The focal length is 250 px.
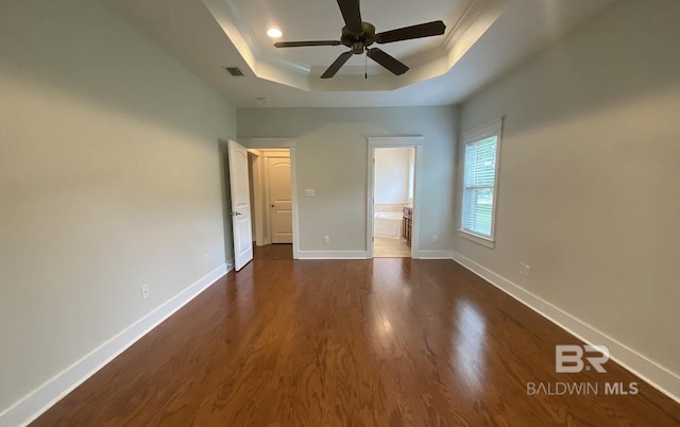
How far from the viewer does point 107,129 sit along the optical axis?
187 cm

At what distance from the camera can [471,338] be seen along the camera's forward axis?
212cm

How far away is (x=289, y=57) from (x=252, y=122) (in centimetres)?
148

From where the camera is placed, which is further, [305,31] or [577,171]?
[305,31]

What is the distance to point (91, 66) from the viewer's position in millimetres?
1745

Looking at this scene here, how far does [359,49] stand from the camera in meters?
2.09

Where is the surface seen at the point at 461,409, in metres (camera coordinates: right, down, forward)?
(0.69, 1.12, 1.44)

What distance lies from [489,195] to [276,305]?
10.2ft

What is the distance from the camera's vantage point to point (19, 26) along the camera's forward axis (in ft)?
4.42

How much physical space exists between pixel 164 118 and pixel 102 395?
2266mm

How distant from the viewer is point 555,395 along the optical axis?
60.5 inches

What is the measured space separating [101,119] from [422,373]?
2877mm

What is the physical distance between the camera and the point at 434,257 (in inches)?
177

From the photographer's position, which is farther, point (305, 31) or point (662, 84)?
point (305, 31)

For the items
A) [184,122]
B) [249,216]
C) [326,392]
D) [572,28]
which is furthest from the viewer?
[249,216]

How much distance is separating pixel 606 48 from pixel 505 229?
6.15 ft

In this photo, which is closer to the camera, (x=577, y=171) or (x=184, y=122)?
(x=577, y=171)

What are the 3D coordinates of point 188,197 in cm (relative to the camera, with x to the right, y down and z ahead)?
(-174, -19, 291)

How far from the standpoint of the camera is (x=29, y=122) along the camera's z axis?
4.57 ft

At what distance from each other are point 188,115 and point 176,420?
284 centimetres

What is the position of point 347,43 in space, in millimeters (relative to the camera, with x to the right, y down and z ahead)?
(64, -1375, 2039)

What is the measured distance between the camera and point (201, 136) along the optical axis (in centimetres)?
318

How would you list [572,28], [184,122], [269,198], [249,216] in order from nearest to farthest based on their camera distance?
[572,28] < [184,122] < [249,216] < [269,198]
